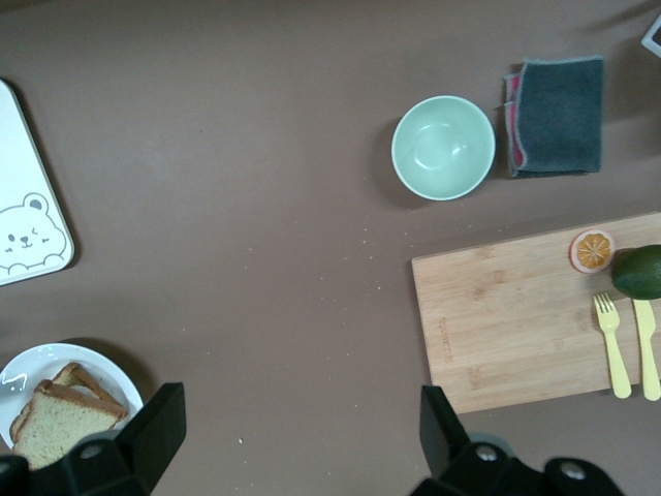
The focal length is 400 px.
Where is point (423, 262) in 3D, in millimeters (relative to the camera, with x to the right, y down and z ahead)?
(121, 18, 534)

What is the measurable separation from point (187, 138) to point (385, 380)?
0.437 m

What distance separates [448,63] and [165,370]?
22.90 inches

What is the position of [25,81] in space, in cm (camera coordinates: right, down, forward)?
(-40.7, -22.3, 52.4)

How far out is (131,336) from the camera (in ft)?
1.927

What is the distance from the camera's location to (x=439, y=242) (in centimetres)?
54.1

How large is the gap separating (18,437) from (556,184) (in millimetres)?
802

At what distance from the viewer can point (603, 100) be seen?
497mm

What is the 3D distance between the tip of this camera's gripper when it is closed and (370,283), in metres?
0.398

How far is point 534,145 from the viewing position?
48.5cm

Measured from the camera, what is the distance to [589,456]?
592 mm

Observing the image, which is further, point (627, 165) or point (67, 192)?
point (67, 192)

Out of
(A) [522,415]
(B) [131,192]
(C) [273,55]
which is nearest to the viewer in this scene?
(C) [273,55]

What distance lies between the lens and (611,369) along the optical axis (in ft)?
1.799

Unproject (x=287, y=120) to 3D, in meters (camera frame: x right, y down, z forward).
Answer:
(-0.059, -0.169, 0.520)

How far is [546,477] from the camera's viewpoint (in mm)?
97

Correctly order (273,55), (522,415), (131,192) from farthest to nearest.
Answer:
(522,415) > (131,192) > (273,55)

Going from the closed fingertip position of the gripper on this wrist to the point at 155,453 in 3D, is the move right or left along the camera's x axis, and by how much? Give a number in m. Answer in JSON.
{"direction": "left", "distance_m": 0.045}

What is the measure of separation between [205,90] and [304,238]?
232mm

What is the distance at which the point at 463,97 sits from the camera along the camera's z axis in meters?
0.506

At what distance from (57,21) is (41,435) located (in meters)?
0.553

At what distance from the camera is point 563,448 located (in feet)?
1.941

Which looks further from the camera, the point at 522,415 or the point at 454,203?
the point at 522,415

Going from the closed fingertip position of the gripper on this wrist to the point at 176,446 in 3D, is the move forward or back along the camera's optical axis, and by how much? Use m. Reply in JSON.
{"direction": "back", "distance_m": 0.025}

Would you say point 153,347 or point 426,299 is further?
point 153,347

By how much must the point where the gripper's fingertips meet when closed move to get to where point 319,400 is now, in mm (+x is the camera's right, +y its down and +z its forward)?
(-9, 165, 430)

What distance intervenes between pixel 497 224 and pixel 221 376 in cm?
45.0
